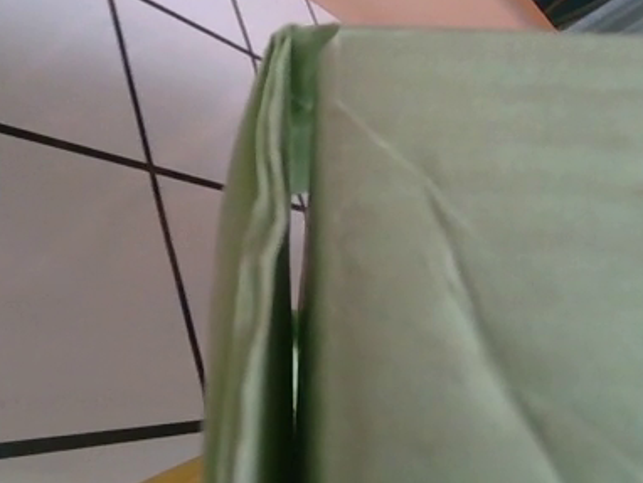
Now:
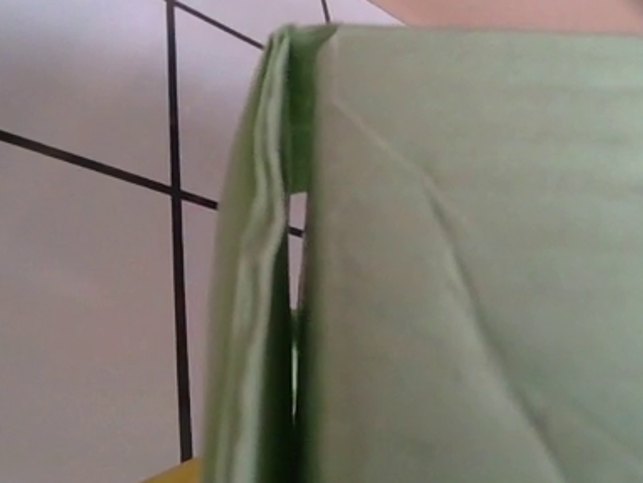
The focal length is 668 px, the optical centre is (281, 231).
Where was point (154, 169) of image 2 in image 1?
out of view
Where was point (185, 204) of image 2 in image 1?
out of view
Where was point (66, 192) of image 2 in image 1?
out of view
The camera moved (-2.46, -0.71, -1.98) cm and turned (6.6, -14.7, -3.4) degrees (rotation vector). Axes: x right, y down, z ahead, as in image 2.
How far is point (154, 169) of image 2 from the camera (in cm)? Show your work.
In image 1: out of view, so can't triangulate
Depth by eye ≈ 22.5 cm
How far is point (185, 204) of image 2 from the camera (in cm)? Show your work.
In image 1: out of view, so can't triangulate
Depth by eye ≈ 22.7 cm
